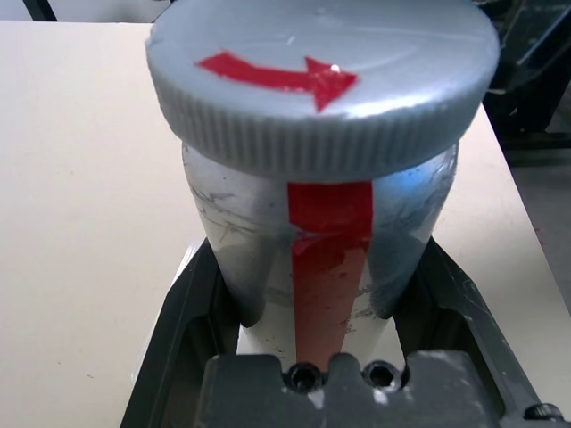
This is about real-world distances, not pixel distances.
Operator: Between the point at (300, 251) and the point at (257, 299), what's the distance? Tell me briefly.
Robot: approx 23 mm
Operator: What's the distance to the point at (368, 269) from the camera position? Answer in a sentence.
Robot: The point at (368, 269) sits about 69 mm away.
Operator: What's the depth of the point at (120, 207) in this frame? Tell me briefly.
Robot: 316 mm.
Operator: For this image, is the camera closer to the point at (17, 390) or not, when compared with the point at (296, 259)?
Robot: No.
